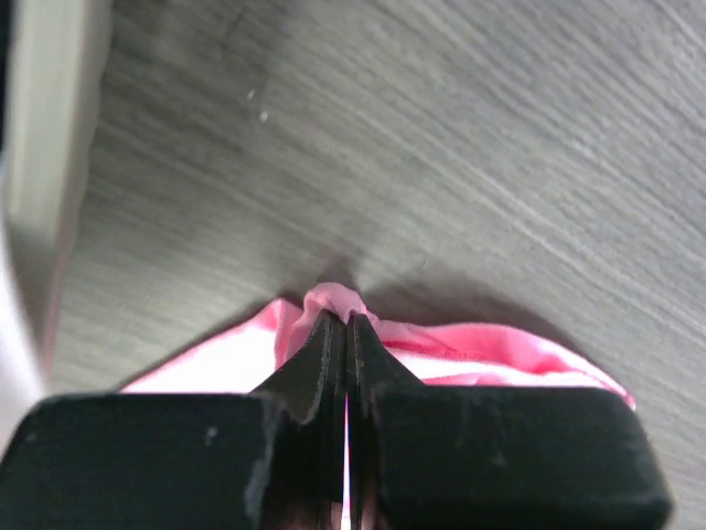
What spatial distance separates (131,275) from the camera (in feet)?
0.48

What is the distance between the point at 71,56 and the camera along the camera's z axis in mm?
61

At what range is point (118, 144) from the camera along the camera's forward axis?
125 mm

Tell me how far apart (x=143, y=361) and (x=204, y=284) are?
0.04m

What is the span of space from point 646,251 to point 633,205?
2.2cm

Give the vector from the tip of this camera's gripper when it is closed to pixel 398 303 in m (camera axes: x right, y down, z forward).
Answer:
(0.020, -0.005, 0.013)

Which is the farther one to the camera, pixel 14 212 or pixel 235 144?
pixel 235 144

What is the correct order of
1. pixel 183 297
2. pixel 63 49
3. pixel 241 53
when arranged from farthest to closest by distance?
pixel 183 297 → pixel 241 53 → pixel 63 49

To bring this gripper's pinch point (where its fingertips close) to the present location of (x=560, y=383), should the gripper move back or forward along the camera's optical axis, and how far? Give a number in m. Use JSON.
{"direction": "forward", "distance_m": 0.033}

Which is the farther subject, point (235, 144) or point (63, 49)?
point (235, 144)

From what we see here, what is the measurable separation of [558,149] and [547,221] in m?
0.03

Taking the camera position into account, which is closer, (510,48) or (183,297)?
(510,48)

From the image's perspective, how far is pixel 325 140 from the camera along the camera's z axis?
0.13 m

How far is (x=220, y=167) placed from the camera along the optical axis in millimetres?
131

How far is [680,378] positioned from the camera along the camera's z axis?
0.653 feet

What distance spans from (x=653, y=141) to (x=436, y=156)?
0.07 meters

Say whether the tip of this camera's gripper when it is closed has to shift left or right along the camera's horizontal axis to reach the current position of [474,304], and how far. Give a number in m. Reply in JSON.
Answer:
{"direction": "right", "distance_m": 0.050}

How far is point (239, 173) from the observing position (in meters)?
0.13

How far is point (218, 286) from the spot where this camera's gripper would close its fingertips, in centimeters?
4.5

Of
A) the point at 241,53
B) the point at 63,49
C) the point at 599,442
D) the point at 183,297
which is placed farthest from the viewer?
the point at 183,297

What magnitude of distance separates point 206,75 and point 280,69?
2.0 cm

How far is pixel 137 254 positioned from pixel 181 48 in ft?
0.22

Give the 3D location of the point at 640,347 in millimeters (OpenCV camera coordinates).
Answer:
(125, 35, 187)

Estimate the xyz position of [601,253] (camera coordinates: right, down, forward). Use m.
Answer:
(0.092, -0.005, 0.160)

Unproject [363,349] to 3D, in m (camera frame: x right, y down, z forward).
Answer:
(0.002, 0.019, 0.103)

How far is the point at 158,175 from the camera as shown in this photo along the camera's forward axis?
0.427 ft

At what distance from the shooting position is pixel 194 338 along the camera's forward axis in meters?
0.16
